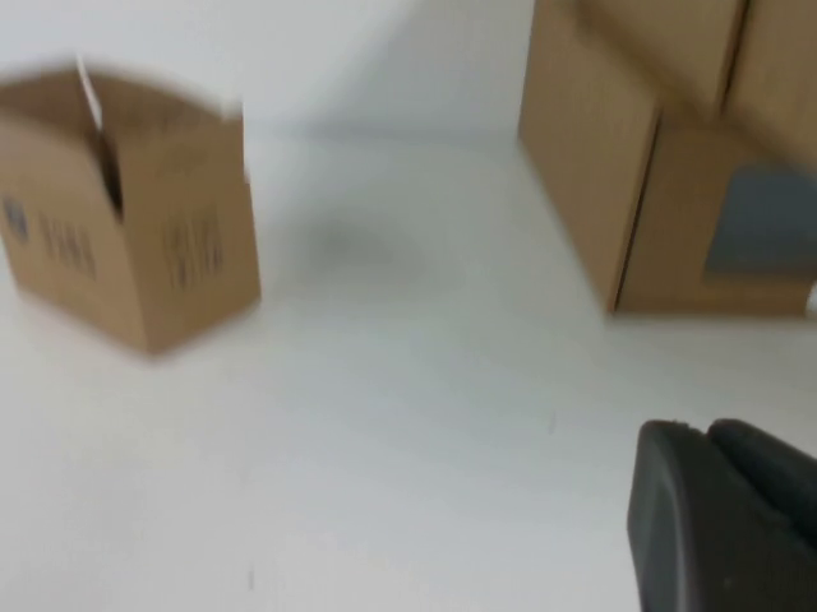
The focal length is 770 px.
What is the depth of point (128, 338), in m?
0.424
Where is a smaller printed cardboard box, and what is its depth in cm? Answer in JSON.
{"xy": [141, 217], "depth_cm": 37.9}
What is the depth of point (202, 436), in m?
0.377
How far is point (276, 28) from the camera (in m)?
0.721
